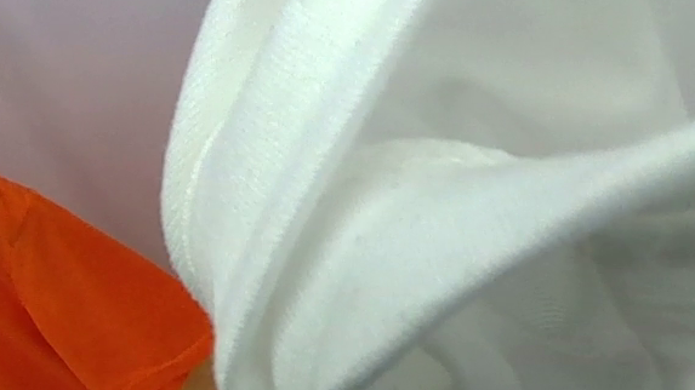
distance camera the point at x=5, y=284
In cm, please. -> Somewhere near 51.8 centimeters.
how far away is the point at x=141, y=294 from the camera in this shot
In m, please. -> The depth is 0.548 meters.
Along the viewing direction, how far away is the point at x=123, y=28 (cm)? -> Depth: 64.0 centimeters.
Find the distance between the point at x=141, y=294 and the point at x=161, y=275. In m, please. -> About 0.023 meters, straight-line.
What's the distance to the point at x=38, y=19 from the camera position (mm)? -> The point at x=38, y=19 sits about 634 millimeters away.
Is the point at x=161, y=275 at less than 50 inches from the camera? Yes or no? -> Yes.
